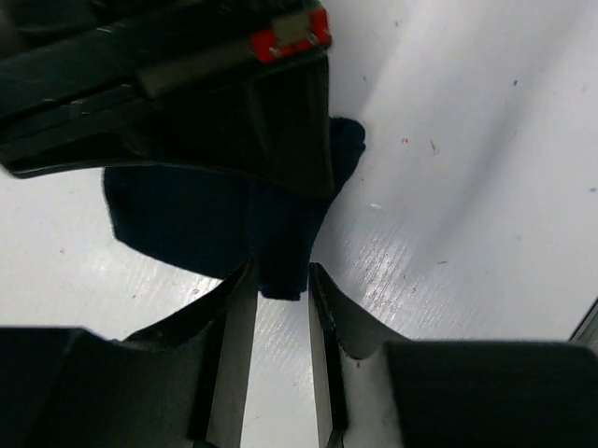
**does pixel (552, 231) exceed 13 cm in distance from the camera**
Yes

